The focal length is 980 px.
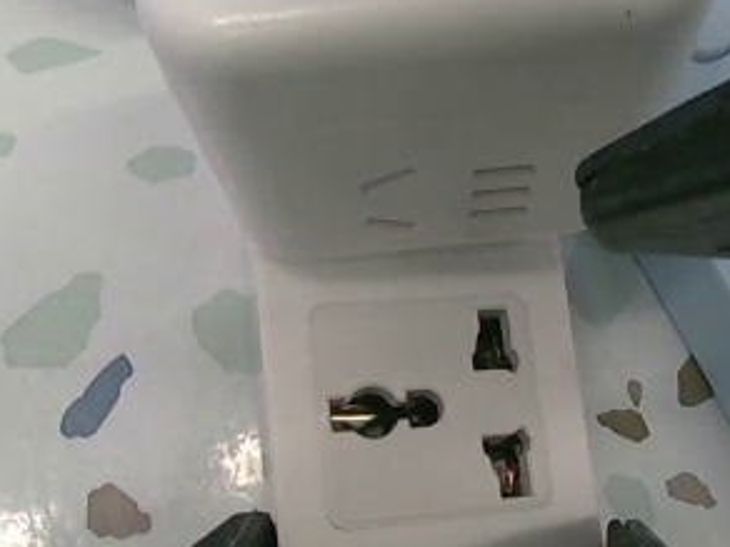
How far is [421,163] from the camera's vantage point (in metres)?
0.12

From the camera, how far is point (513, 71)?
99 mm

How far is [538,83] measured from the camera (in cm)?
10.2

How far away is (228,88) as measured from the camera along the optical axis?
0.10m

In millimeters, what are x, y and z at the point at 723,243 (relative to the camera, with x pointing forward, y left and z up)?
(87, -33, 3)

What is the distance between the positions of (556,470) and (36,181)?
105mm

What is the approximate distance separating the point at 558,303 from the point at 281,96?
69 mm

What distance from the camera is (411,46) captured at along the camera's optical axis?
0.10 m

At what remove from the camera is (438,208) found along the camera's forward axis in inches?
5.03

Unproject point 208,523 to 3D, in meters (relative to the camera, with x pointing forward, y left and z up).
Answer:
(0.167, 0.026, -0.043)

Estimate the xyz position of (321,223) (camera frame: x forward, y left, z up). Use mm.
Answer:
(131, 5, 6)

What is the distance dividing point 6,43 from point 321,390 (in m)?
0.10

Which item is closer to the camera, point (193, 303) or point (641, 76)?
point (641, 76)

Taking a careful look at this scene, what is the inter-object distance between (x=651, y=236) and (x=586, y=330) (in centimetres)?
10.1

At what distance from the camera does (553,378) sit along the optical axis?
150 millimetres

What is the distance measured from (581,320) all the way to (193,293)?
7.3 cm

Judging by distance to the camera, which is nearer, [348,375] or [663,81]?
[663,81]

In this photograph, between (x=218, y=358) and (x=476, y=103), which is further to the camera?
(x=218, y=358)

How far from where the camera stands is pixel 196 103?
0.10m

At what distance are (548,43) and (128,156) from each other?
0.11m

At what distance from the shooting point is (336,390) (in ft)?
0.48

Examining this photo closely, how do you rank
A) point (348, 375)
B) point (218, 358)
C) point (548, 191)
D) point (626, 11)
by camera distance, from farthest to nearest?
1. point (218, 358)
2. point (348, 375)
3. point (548, 191)
4. point (626, 11)

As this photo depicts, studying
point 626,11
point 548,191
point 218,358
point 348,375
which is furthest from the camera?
point 218,358
